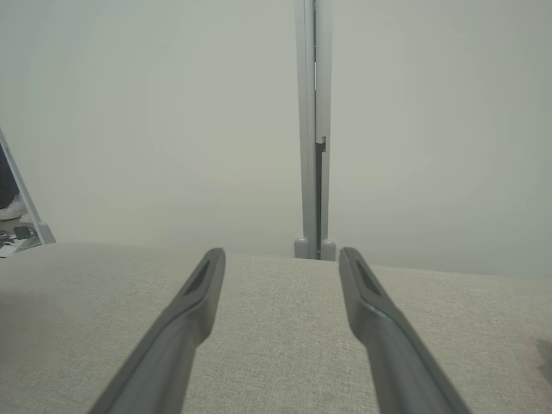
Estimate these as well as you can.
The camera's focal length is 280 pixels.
Could you check if the spot at 260,340 is closer to the camera than 170 mm? Write 1 for yes and 0 for no.
=> 0
Camera-wise, the spot at 188,179 or the spot at 44,186, which is closer?
=> It looks like the spot at 188,179 is nearer.
The spot at 148,252: more than 1000 mm from the lens or not? Write 1 for yes and 0 for no.
=> 0
How far from the spot at 210,132 is the spot at 44,186, in millimeters?
=> Just about 682 mm.
Is it the spot at 140,240 or the spot at 210,132 that's closer to the camera?
=> Looks like the spot at 210,132.
What's the distance between the spot at 148,252 and the spot at 54,171, in millimeters?
=> My estimate is 688 mm.
